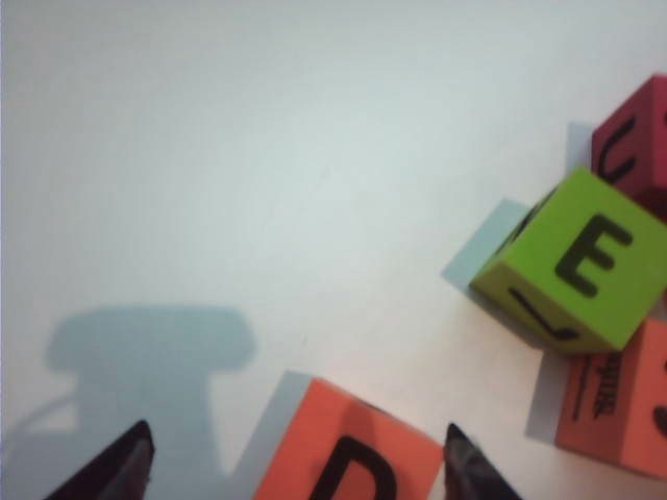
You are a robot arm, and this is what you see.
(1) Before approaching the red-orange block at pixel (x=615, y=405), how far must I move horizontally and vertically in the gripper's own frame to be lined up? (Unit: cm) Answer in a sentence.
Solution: Move 10.4 cm to the right and 4.9 cm down.
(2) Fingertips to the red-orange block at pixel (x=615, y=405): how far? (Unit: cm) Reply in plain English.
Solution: Distance from the fingertips to the red-orange block at pixel (x=615, y=405): 12.8 cm.
